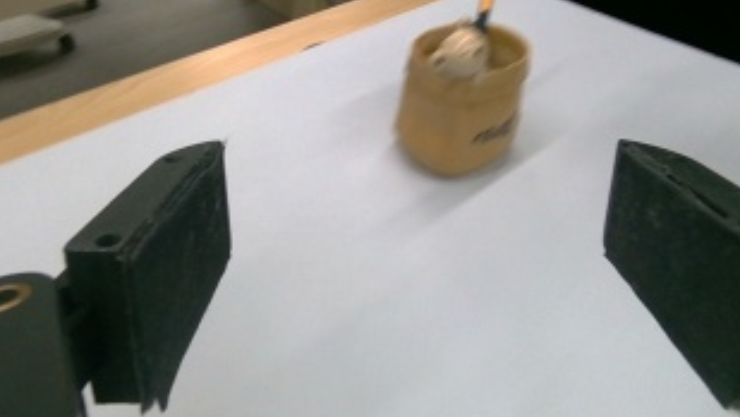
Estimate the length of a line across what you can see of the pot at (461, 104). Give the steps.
True size ≈ 7.3 cm
Edge pixels: (404, 88), (517, 108)
Apparent size = √((517 - 404)² + (108 - 88)²) = 115 px
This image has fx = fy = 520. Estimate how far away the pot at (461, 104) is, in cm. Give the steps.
Depth = focal length · true size / apparent size = 520 · 7.3 / 115 = 33.0 cm
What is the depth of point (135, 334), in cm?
6.6
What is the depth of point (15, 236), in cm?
30.9
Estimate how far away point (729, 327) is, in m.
0.071
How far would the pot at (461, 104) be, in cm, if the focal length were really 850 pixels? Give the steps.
Depth = focal length · true size / apparent size = 850 · 7.3 / 115 = 54.0 cm
